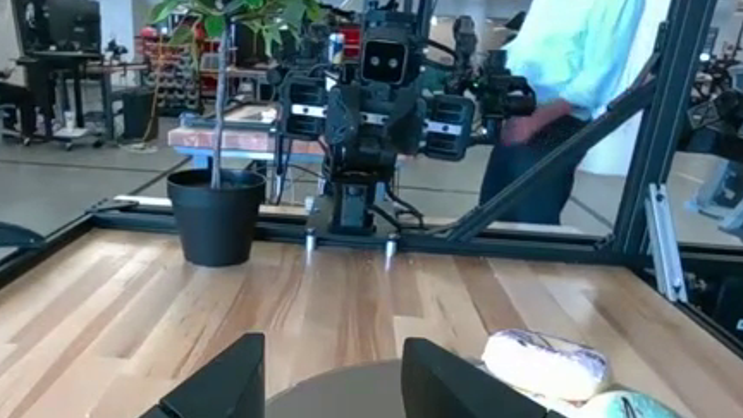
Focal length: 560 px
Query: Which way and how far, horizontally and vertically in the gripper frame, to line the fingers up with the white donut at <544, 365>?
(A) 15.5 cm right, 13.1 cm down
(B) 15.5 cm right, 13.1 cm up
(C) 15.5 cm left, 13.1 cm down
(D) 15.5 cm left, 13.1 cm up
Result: (A) 15.5 cm right, 13.1 cm down
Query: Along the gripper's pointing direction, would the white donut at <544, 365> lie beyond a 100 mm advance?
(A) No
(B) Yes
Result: (B) Yes
